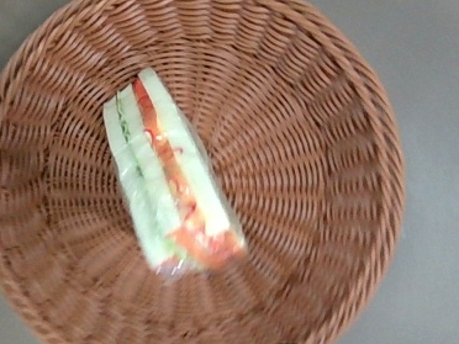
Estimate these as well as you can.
will need to grip the basket, how wide is it
Give it in millimetres. 288 millimetres
Which has the larger distance to the camera, the sandwich or the basket? the basket
